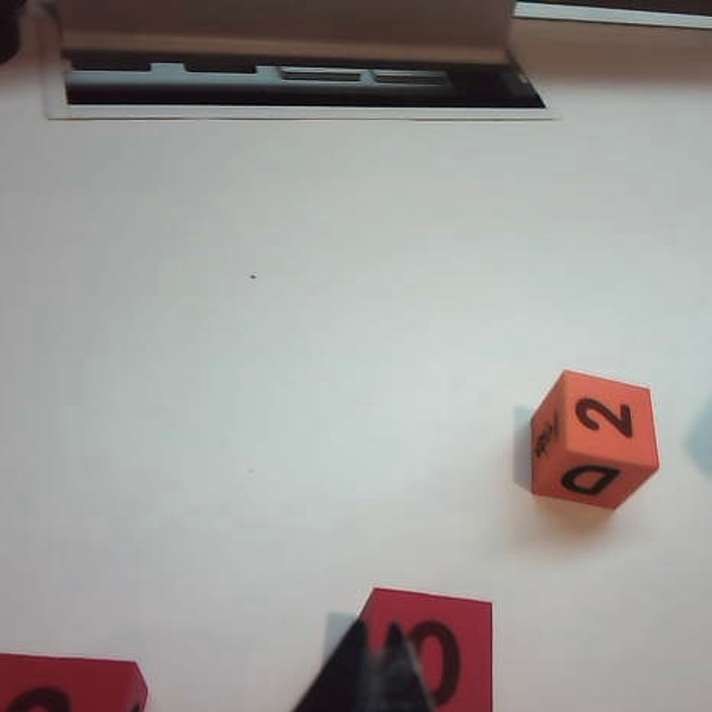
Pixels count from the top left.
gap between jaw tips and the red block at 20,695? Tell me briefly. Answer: Something like 20.3 centimetres.
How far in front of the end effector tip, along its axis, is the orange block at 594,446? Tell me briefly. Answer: The orange block at 594,446: 22.4 centimetres.
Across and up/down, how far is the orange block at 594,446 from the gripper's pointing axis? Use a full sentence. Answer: It's 8.3 centimetres right and 12.4 centimetres down in the gripper's frame.
